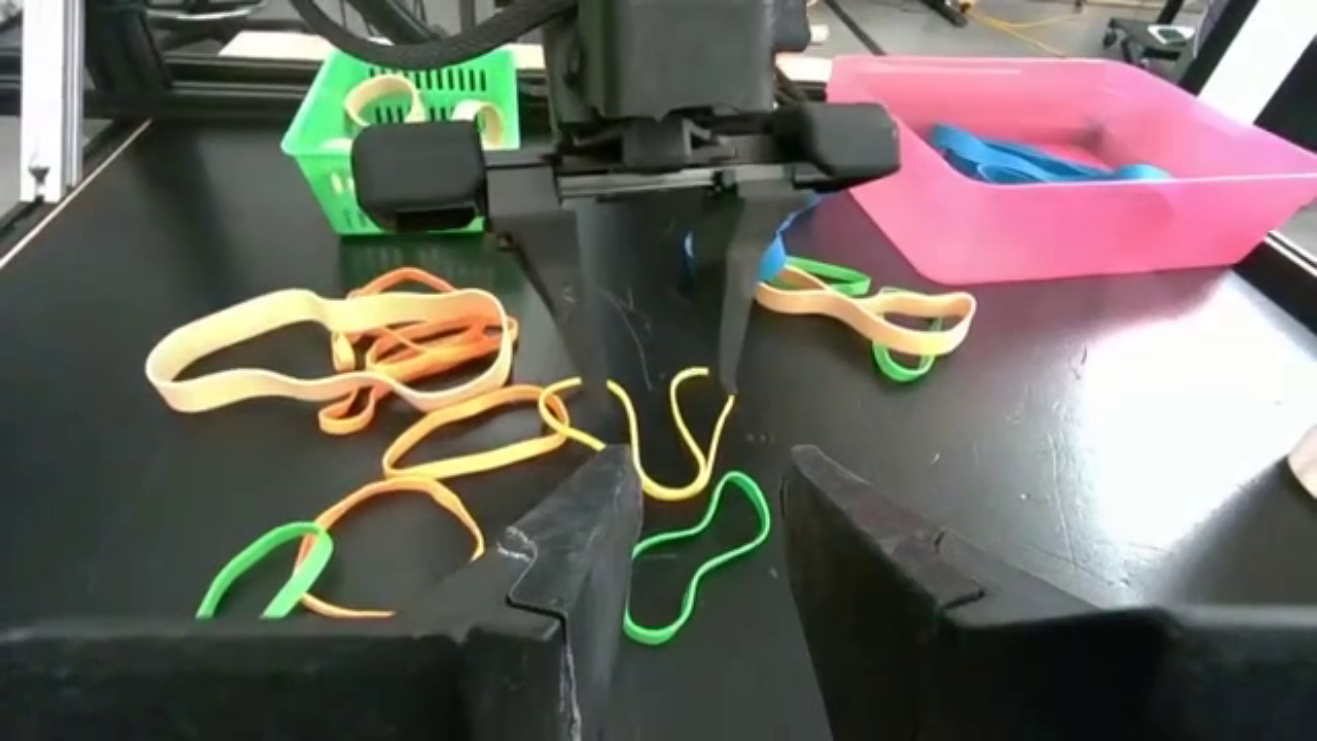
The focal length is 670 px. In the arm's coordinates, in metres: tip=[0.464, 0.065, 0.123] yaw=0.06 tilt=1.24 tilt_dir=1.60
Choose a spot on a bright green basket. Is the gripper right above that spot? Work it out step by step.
Bright green basket: pixel (482, 79)
Spot straight below the gripper: below the picture
Gap right in the picture ≈ -0.121 m
Gap up in the picture ≈ 0.392 m
Picture right, in the arm's axes = (cos(yaw), sin(yaw)) = (cos(0.06), sin(0.06)) = (0.998, 0.060)
Picture up, in the arm's axes = (-sin(yaw), cos(yaw)) = (-0.060, 0.998)
Move = gap right * picture right + gap up * picture up = -0.121 * (0.998, 0.060) + 0.392 * (-0.060, 0.998) = (-0.144, 0.384) m
Target = tip + move = (0.464, 0.065) + (-0.144, 0.384) = (0.320, 0.449) m
Length of the move = sqrt((-0.144)^2 + 0.384^2) = 0.410 m
Lined up (within 0.02 m)? 0.410 >= 0.02, so no
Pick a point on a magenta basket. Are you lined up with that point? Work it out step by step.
Magenta basket: pixel (980, 233)
Spot straight below the gripper: below the picture
Gap right in the picture ≈ 0.168 m
Gap up in the picture ≈ 0.244 m
Picture right, in the arm's axes = (cos(yaw), sin(yaw)) = (cos(0.06), sin(0.06)) = (0.998, 0.060)
Picture up, in the arm's axes = (-sin(yaw), cos(yaw)) = (-0.060, 0.998)
Move = gap right * picture right + gap up * picture up = 0.168 * (0.998, 0.060) + 0.244 * (-0.060, 0.998) = (0.153, 0.254) m
Target = tip + move = (0.464, 0.065) + (0.153, 0.254) = (0.617, 0.319) m
Length of the move = sqrt(0.153^2 + 0.254^2) = 0.297 m
Lined up (within 0.02 m)? 0.297 >= 0.02, so no
